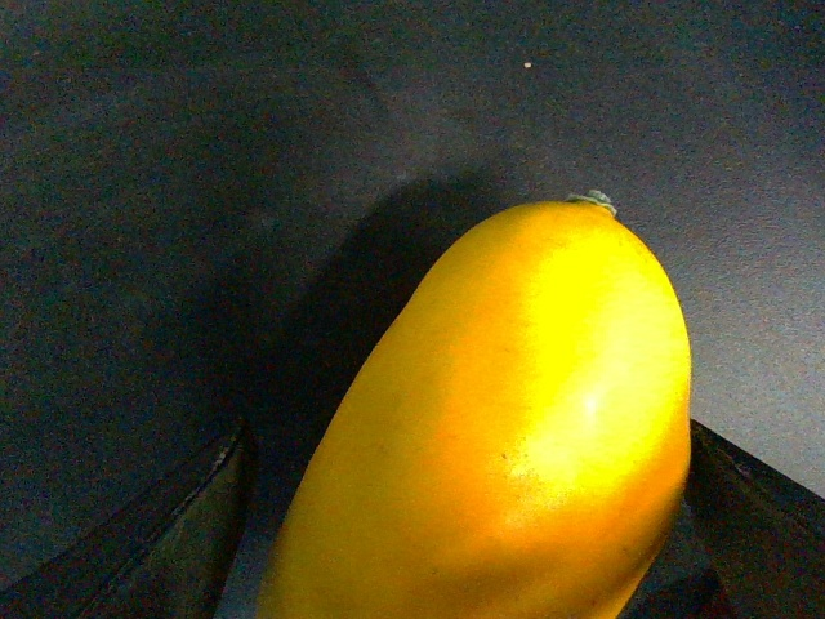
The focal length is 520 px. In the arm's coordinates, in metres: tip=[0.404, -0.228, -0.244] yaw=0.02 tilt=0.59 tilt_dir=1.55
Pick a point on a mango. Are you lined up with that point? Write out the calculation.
Mango: pixel (516, 439)
Going straight down, the gripper lands at: (453, 430)
Offset right in the image: about 0.005 m
Offset up in the image: about 0.004 m
Image right, in the arm's axes = (cos(yaw), sin(yaw)) = (cos(0.02), sin(0.02)) = (1.000, 0.020)
Image up, in the arm's axes = (-sin(yaw), cos(yaw)) = (-0.020, 1.000)
Move = offset right * image right + offset up * image up = 0.005 * (1.000, 0.020) + 0.004 * (-0.020, 1.000) = (0.005, 0.004) m
Target = tip + move = (0.404, -0.228) + (0.005, 0.004) = (0.409, -0.224) m
Distance to move = sqrt(0.005^2 + 0.004^2) = 0.006 m
Lined up (within 0.02 m)? 0.006 < 0.02, so yes
